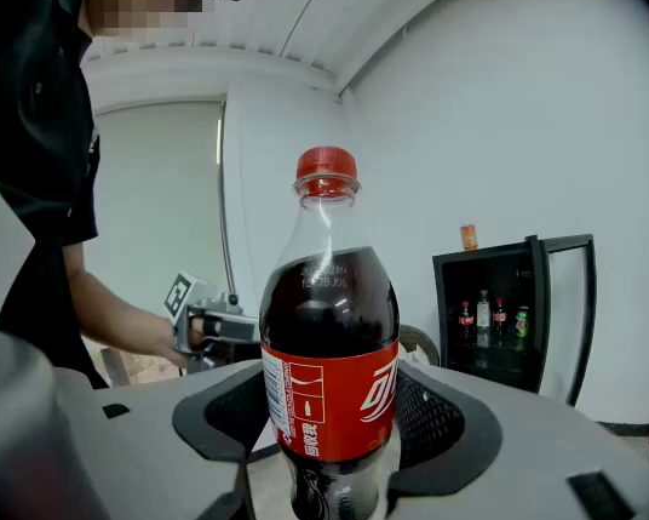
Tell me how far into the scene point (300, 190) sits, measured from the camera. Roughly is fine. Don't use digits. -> Ten centimetres.
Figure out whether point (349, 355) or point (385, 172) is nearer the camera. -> Point (349, 355).
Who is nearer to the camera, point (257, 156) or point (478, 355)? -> Point (478, 355).
